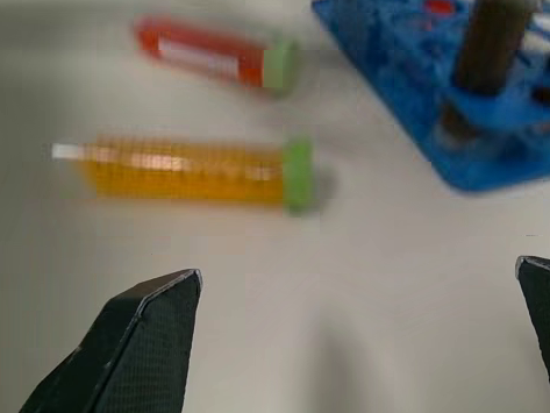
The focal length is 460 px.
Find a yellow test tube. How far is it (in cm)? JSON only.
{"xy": [137, 168], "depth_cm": 20.3}
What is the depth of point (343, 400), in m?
0.161
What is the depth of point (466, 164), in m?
0.243
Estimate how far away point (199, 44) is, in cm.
27.9
